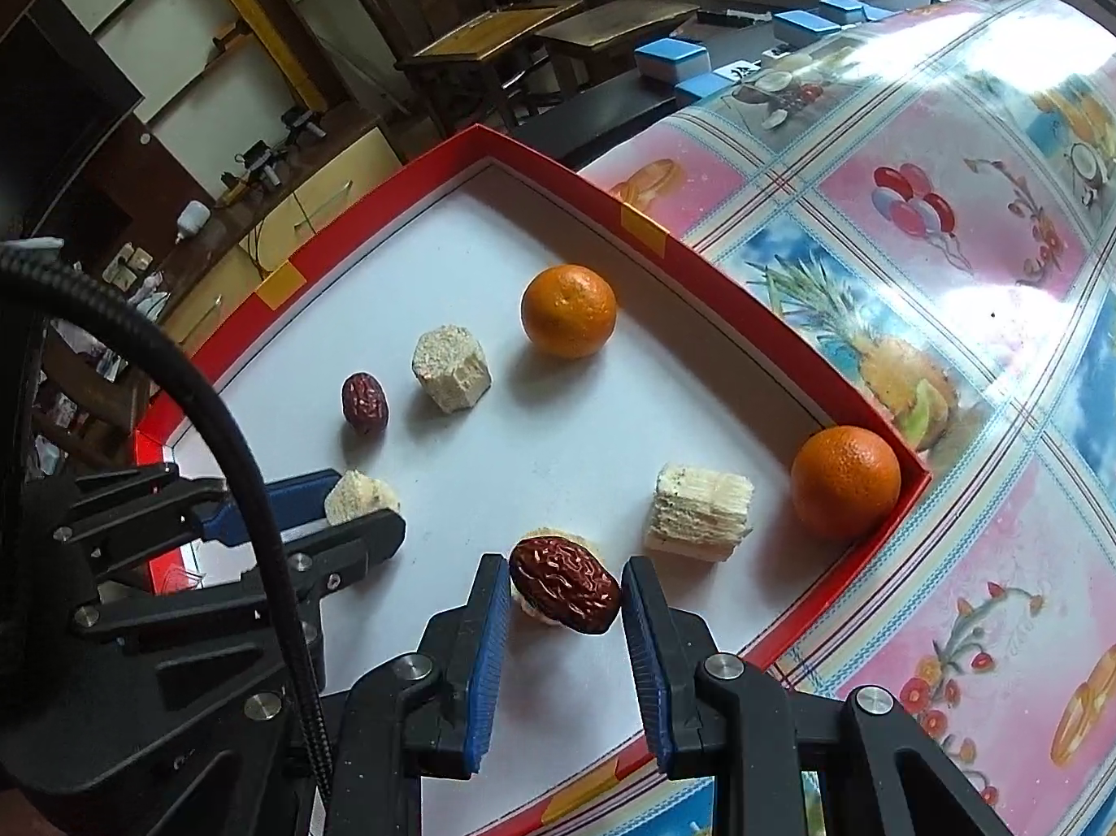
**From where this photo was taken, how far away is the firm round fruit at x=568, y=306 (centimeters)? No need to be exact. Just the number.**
16

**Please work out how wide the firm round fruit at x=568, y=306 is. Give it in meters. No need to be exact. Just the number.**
0.03

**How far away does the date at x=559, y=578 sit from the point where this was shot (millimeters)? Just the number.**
114

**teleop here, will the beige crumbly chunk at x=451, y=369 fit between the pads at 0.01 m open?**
No.

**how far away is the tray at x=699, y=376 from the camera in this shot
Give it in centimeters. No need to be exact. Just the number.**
17

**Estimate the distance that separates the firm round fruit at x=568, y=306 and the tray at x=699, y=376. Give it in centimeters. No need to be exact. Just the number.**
5

